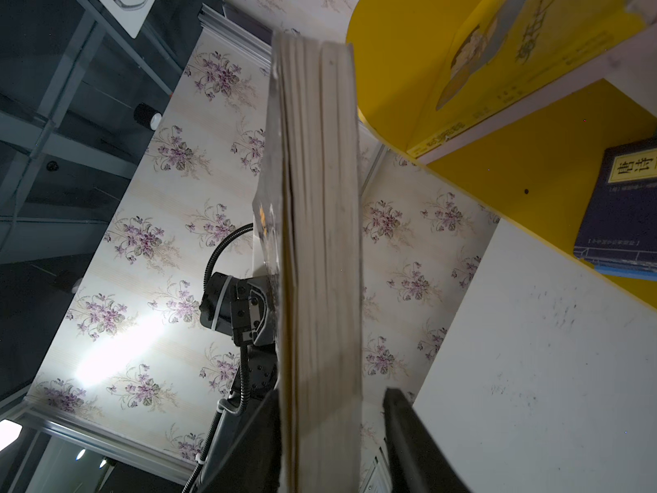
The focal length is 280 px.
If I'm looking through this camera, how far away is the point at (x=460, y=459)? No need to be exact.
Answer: 570mm
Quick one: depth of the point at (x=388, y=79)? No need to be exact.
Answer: 304mm
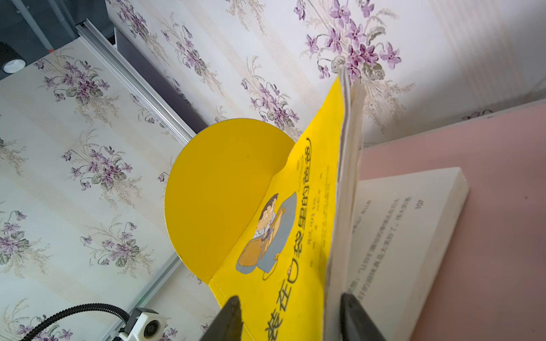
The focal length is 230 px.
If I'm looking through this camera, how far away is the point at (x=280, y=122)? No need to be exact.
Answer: 488mm
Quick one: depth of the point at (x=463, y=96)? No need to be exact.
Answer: 228mm
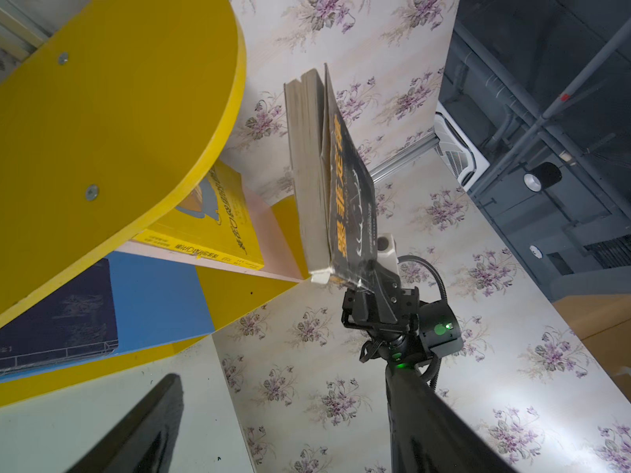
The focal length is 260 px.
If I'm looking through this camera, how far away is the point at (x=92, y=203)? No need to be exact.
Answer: 161mm
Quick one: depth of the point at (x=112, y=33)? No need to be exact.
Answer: 188mm
